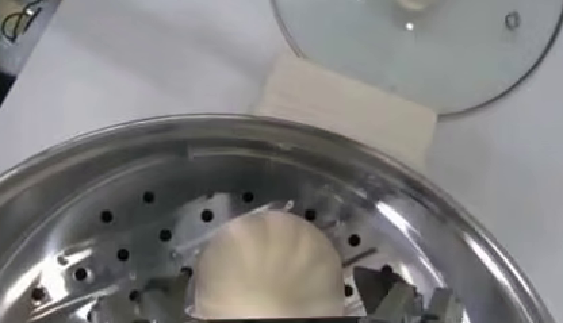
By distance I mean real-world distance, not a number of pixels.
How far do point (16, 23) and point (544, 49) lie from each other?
972 mm

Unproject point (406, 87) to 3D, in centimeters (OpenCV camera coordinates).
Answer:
(11.1, -6.6, 40.5)

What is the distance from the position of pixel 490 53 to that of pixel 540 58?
47mm

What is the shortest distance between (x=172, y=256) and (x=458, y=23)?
12.99 inches

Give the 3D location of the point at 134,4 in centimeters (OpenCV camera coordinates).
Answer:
(-13.2, -14.1, 40.3)

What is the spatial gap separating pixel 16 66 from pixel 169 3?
2.161 ft

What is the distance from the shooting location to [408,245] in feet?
0.765

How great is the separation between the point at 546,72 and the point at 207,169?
33.8 centimetres

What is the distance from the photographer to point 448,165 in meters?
0.400

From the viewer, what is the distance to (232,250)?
23.5 cm

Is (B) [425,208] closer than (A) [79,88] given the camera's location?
Yes

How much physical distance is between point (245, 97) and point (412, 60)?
0.152 meters

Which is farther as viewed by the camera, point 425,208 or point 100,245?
point 100,245

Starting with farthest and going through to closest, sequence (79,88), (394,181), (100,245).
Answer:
(79,88), (100,245), (394,181)

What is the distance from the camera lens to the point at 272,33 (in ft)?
1.347

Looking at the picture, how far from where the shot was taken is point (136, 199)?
234 mm

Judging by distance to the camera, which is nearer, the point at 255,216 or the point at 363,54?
the point at 255,216

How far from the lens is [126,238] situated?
23.2 cm

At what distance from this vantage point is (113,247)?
230 millimetres

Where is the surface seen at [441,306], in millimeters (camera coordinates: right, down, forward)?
(62, 56, 173)

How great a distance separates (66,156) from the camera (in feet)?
0.538

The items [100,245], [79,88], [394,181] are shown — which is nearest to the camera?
[394,181]

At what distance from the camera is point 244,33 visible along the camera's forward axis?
40.8 centimetres
